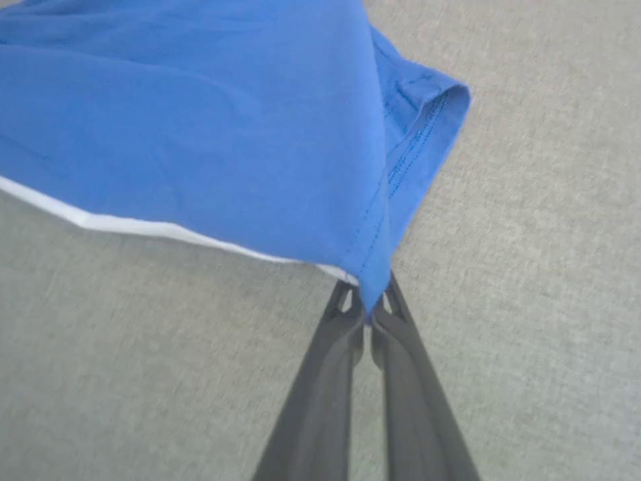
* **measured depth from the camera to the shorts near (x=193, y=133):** 17.4 centimetres
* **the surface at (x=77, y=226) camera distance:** 19.2 centimetres
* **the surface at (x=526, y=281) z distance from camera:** 14.7 centimetres
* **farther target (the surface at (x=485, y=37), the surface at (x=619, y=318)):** The surface at (x=485, y=37)
